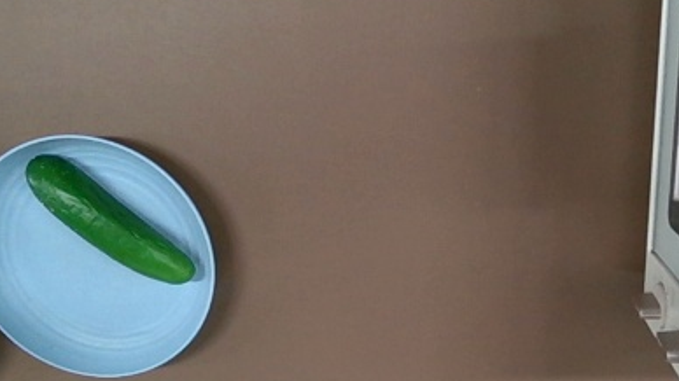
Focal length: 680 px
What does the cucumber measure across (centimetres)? 4.1 centimeters
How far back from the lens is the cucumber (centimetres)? 56.3 centimeters
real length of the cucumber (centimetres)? 15.9 centimeters
